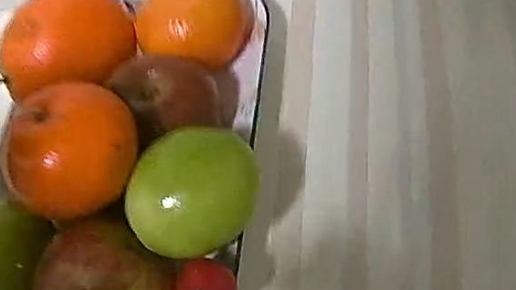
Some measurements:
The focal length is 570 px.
Measured across, the green apple at (194,183) comes to 2.2 inches.
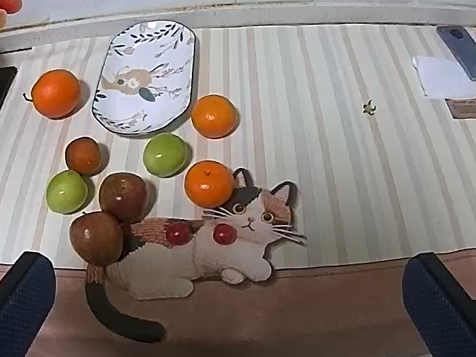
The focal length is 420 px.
Measured across, the orange at (214,117) comes to 2.6 inches.
